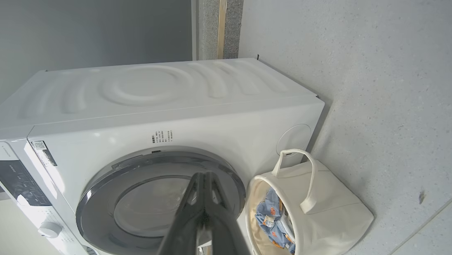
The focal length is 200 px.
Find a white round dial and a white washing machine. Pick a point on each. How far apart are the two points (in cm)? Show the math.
White round dial: pixel (49, 229), depth ≈ 52.0 cm
White washing machine: pixel (93, 146), depth ≈ 39.4 cm
Offset in the image plane ≈ 28.8 cm
Depth offset = 52.0 - 39.4 = 12.6 cm
Total distance = sqrt(offset in the image plane^2 + depth offset^2) = sqrt(28.8^2 + 12.6^2) = 31.4 cm
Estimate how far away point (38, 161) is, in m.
0.401
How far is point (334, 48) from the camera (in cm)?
41.6
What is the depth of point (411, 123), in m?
0.302
